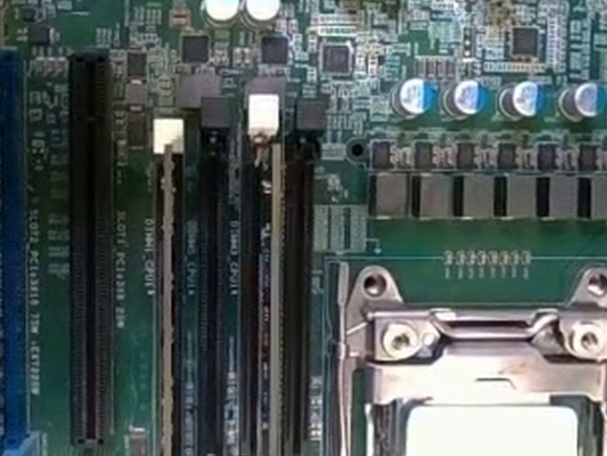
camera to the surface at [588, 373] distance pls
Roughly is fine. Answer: I'd say 20 centimetres.
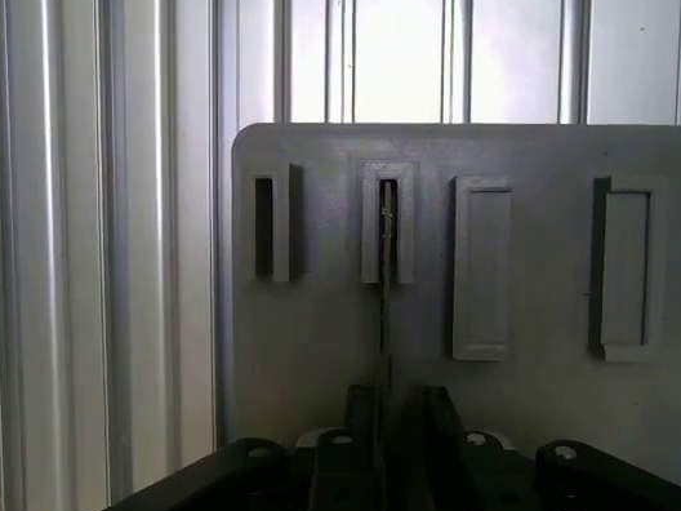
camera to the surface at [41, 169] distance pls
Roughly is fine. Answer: I'd say 18 centimetres.
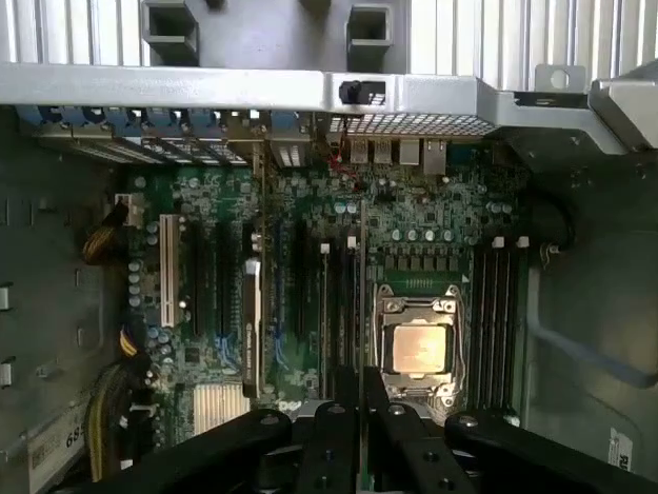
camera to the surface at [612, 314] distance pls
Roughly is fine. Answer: I'd say 25 centimetres.
